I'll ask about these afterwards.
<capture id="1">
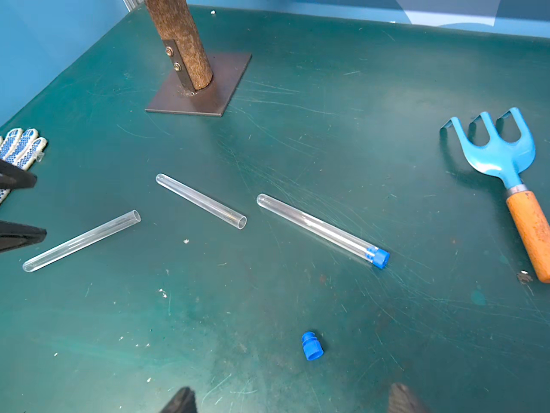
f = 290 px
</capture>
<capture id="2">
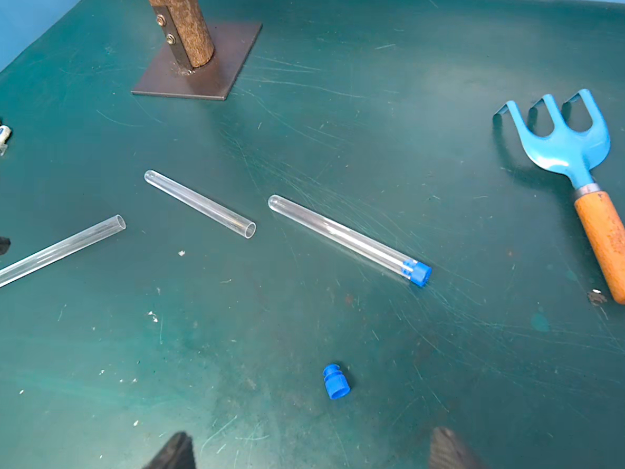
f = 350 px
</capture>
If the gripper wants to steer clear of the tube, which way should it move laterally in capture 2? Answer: Right
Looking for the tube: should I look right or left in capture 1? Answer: Left
